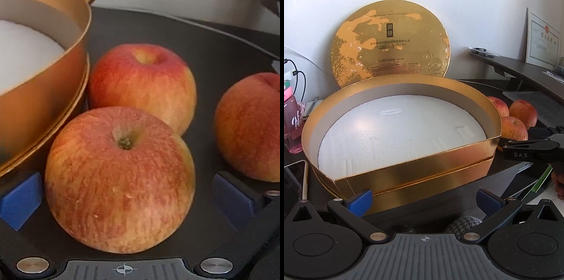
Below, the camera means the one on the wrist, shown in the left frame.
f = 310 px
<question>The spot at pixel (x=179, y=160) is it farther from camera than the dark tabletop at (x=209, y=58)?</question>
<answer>No</answer>
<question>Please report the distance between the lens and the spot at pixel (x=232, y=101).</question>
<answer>That's 21.7 cm.</answer>
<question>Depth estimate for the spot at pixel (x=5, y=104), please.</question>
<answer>Roughly 12.5 cm from the viewpoint.</answer>
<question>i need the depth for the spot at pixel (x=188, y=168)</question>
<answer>I'd say 15.2 cm.</answer>
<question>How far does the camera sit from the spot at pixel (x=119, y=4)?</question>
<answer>About 50.6 cm.</answer>
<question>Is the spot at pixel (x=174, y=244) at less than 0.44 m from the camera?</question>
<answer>Yes</answer>
